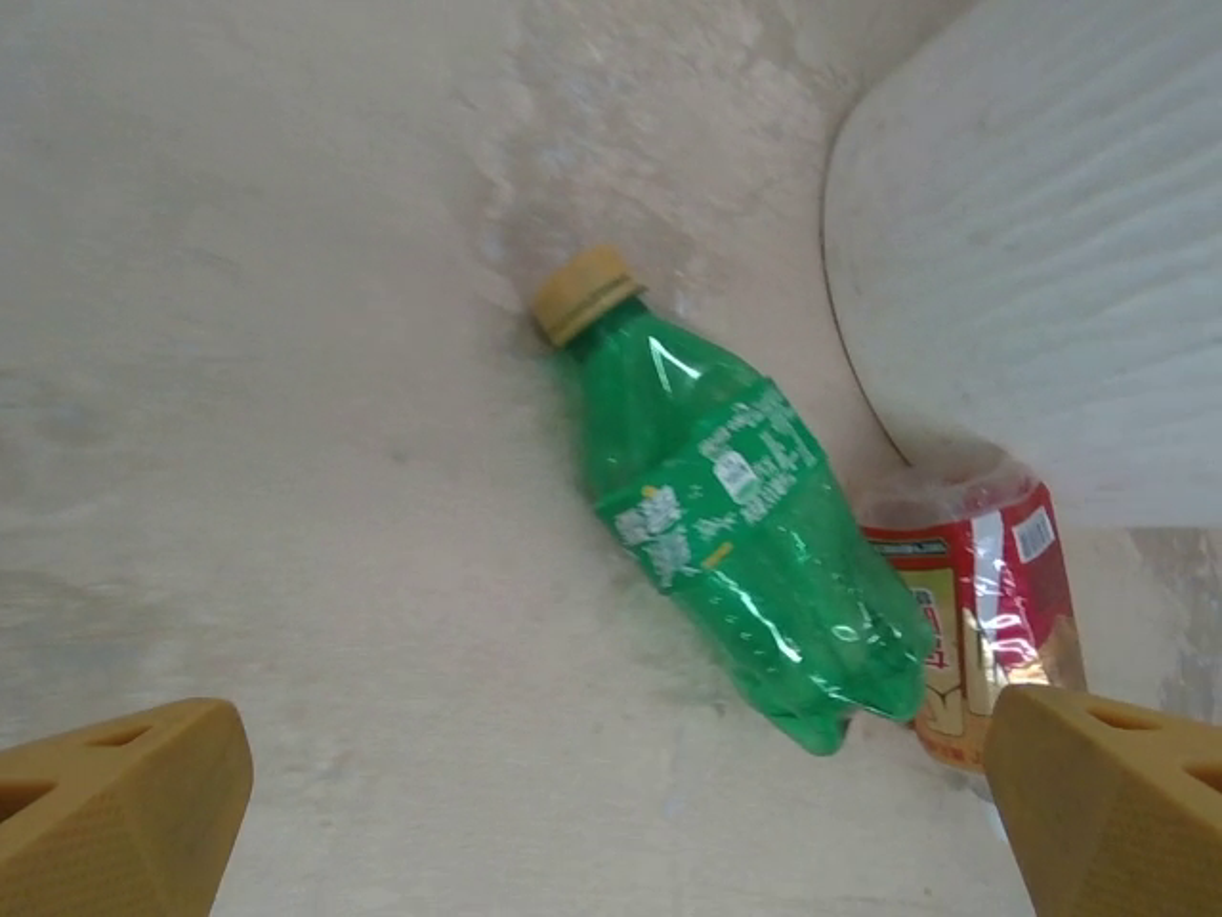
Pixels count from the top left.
Measuring horizontal pixel position from the image's left edge, is the brown bottle near (993,602) farther from that edge than the green bottle near (734,545)?
Yes
After img = np.fliplr(img), which side of the green bottle near (734,545) is the brown bottle near (993,602) on, right or left?
Left
